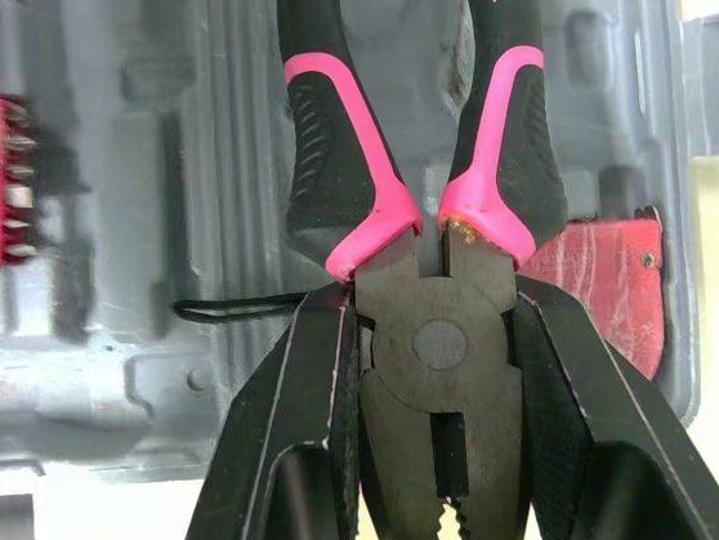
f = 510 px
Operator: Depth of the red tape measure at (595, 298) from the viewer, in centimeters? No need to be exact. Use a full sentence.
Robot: Relative to the camera, the red tape measure at (595, 298) sits at a depth of 14 centimeters.
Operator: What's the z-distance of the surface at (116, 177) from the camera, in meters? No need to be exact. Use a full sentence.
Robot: The depth of the surface at (116, 177) is 0.15 meters.
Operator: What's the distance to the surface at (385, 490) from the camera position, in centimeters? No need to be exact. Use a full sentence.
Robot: The range from the camera to the surface at (385, 490) is 7 centimeters.
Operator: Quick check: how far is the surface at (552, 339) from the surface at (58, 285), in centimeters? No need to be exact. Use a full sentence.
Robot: The segment joining the surface at (552, 339) and the surface at (58, 285) has a length of 14 centimeters.
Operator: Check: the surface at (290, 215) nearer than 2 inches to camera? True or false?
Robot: false
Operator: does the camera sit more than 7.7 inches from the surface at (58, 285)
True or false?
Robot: false
